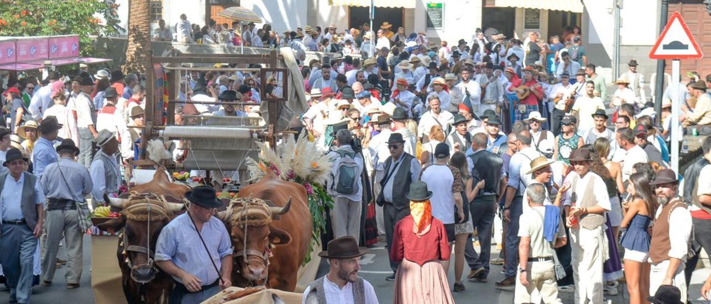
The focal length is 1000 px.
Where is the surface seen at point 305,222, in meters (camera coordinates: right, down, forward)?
(-0.51, 0.73, 10.29)

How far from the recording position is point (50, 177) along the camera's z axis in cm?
1138

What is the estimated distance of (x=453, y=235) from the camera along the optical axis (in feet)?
37.7

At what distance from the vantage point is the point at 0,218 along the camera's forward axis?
1047 cm

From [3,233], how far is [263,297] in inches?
190

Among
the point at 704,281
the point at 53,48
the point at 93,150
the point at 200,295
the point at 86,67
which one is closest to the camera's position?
the point at 200,295

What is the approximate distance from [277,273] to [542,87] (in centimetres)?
1354

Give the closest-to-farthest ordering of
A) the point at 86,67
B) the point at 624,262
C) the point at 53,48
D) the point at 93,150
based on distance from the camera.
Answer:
the point at 624,262 < the point at 93,150 < the point at 53,48 < the point at 86,67

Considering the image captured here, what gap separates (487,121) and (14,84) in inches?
439

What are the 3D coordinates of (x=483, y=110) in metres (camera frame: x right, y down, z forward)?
(2.71, -0.89, 21.25)

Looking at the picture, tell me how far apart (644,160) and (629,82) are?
8828mm

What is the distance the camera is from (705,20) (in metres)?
34.8

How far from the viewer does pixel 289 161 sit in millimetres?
11438

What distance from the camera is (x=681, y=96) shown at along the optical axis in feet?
64.6

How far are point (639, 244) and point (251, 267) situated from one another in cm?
399

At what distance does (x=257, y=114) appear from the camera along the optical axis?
1526 cm

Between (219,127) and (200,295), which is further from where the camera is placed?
(219,127)

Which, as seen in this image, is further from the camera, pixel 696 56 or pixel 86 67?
pixel 86 67

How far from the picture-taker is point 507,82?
2198 centimetres

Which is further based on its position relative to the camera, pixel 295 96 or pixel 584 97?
pixel 584 97

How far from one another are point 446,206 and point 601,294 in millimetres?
2015

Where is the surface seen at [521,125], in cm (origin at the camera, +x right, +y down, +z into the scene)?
(241, -38, 1457)

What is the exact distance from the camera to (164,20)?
124ft
